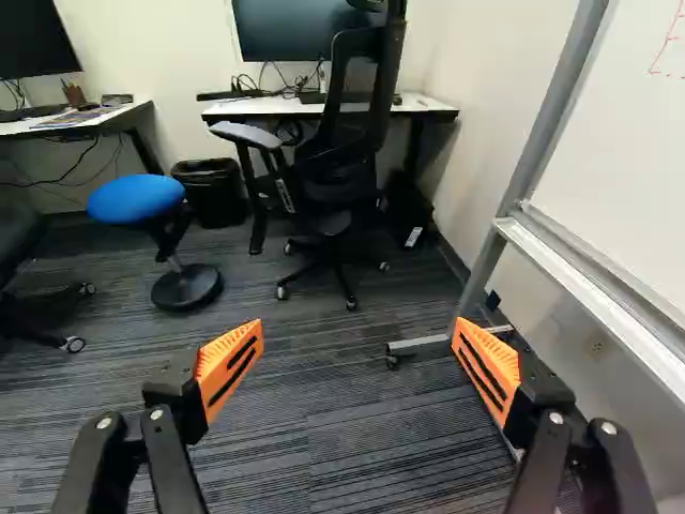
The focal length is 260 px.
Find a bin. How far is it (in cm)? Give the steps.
Pixel: (211, 193)
Endpoints: (202, 160), (217, 228)
Size in the image = √((217 − 202)² + (228 − 160)²) = 70 px
Actual size ≈ 45.1 cm
Distance = focal length × actual size ÷ size in the image = 260 × 45.1 ÷ 70 = 167.5 cm
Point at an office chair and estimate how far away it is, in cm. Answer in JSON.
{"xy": [343, 161], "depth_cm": 90.7}
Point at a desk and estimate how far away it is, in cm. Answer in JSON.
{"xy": [311, 107], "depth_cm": 124.2}
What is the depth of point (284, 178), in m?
0.906
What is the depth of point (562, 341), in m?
0.870
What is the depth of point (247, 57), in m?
1.235
